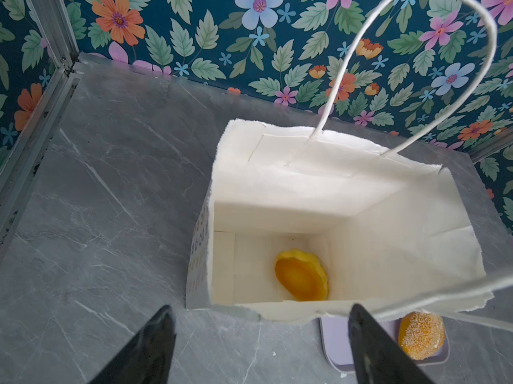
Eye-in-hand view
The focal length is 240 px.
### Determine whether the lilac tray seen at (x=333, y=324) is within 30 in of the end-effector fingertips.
Yes.

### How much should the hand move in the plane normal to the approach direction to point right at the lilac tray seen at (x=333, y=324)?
Right 4.7 in / down 11.5 in.

